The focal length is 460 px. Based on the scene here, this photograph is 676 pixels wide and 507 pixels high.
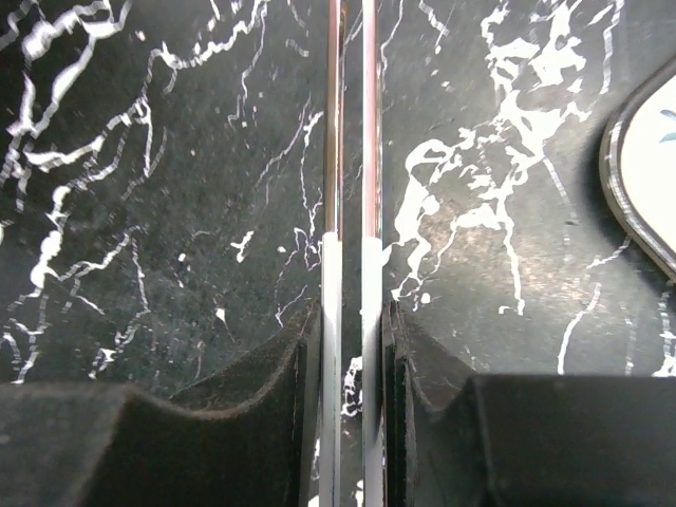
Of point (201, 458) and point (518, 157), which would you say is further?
point (518, 157)

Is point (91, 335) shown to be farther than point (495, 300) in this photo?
Yes

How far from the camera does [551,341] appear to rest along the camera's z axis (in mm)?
197

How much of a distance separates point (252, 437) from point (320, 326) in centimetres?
7.1

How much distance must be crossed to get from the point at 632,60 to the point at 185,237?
0.753 feet

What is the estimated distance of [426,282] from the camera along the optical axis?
20.9 cm

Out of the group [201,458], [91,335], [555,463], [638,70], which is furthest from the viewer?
[91,335]

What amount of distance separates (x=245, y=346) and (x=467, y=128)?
148mm

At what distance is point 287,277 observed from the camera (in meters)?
0.222

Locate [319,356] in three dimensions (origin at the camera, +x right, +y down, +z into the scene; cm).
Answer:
(-0.5, 2.9, 13.2)

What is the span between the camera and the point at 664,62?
199 mm

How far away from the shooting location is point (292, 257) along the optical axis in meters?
0.222

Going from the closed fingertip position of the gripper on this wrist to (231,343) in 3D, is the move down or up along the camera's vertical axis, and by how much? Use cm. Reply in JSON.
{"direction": "down", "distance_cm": 2.5}

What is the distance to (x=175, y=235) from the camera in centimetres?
23.4

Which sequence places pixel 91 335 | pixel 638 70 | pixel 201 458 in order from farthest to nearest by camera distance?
1. pixel 91 335
2. pixel 638 70
3. pixel 201 458

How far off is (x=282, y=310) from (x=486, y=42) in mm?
161

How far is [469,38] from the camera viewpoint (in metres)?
0.216

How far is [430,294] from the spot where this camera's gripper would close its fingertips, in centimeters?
7.0

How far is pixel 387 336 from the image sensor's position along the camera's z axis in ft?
0.382

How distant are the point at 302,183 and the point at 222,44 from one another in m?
0.085

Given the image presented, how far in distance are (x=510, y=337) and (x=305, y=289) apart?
0.097 meters

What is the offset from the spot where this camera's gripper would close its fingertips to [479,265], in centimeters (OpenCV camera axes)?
(5.9, -1.3, 5.7)

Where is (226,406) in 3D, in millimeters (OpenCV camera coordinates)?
(-16, 22, 68)

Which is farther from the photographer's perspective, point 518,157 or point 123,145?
point 123,145

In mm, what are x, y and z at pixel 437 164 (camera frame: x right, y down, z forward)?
(47, -42, 214)

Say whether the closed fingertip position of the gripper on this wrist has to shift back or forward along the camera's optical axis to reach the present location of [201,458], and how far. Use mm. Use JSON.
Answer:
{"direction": "back", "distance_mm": 99}

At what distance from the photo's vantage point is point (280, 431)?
0.077 meters
